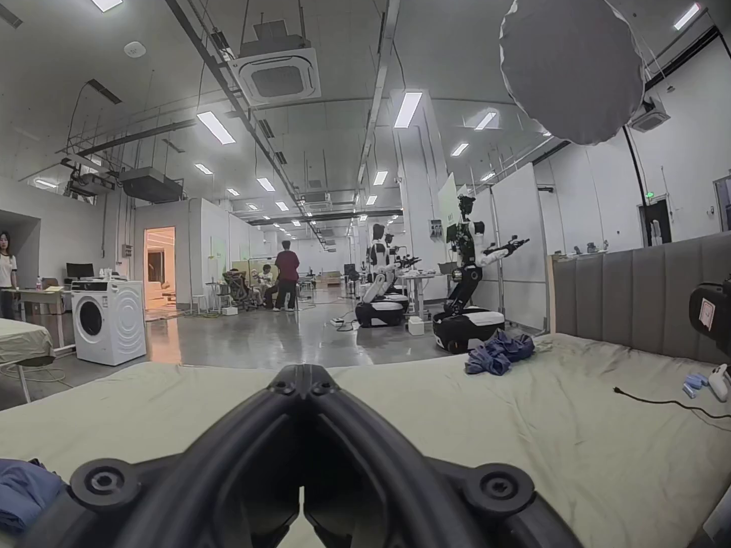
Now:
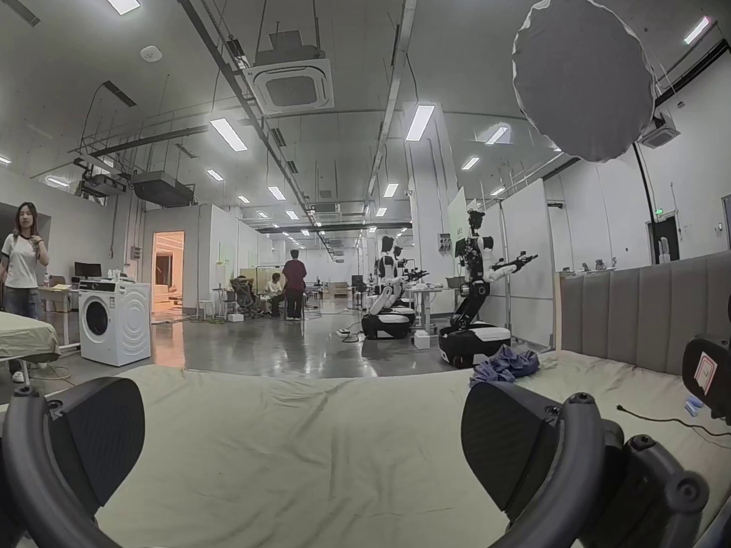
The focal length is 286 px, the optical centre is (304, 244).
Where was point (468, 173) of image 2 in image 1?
[457, 159]
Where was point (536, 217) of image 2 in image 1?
[526, 201]
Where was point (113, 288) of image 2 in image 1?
[105, 287]
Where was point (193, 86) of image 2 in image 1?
[179, 80]
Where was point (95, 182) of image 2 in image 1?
[83, 181]
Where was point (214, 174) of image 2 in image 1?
[202, 168]
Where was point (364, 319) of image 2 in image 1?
[358, 308]
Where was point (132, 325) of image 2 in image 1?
[126, 324]
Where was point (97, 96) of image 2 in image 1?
[82, 95]
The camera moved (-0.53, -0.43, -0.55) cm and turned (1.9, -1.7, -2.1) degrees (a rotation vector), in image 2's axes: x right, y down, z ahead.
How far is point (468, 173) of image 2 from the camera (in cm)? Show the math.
Same point in image 1: (457, 159)
Lens distortion: too large to triangulate
Estimated depth ~ 810.5 cm
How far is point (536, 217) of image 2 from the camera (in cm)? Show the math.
Same point in image 1: (526, 201)
Lens distortion: too large to triangulate
Estimated depth ~ 240.9 cm
